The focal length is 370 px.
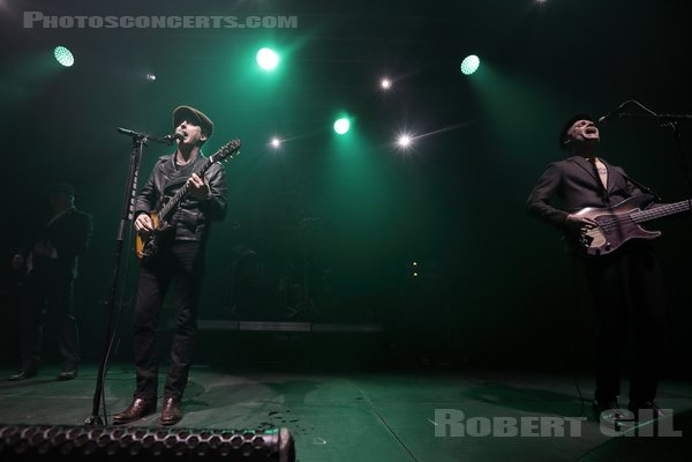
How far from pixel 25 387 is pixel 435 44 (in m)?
6.31

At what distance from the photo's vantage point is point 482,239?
22.6 feet

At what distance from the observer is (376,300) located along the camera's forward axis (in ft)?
21.2

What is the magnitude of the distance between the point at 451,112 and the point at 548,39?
6.51 feet

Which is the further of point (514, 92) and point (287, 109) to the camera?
point (287, 109)

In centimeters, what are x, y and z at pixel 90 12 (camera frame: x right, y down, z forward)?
(-329, -282, 475)

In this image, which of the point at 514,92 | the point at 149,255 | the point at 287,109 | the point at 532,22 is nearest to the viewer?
the point at 149,255

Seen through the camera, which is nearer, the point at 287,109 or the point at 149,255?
the point at 149,255

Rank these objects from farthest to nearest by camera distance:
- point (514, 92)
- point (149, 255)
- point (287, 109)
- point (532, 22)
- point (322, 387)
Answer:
point (287, 109) → point (514, 92) → point (532, 22) → point (322, 387) → point (149, 255)

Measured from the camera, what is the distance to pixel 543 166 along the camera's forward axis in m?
6.49

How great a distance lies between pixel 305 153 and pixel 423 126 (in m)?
2.62

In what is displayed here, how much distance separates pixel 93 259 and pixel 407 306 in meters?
5.79

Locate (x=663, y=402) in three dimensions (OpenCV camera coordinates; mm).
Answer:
(2610, 1407, 3027)

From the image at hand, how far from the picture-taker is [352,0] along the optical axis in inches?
187

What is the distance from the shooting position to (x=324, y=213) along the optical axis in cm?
773

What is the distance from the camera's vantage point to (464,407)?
9.28ft

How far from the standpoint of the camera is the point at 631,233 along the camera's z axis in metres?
2.25

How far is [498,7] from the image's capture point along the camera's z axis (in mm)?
4754

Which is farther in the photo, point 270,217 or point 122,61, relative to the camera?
point 270,217

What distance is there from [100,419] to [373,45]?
18.0 ft

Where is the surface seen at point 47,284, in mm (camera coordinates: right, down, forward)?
(-3327, 598, 4113)

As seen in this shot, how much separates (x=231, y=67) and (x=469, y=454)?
19.8 ft

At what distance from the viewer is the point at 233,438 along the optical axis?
0.92 m
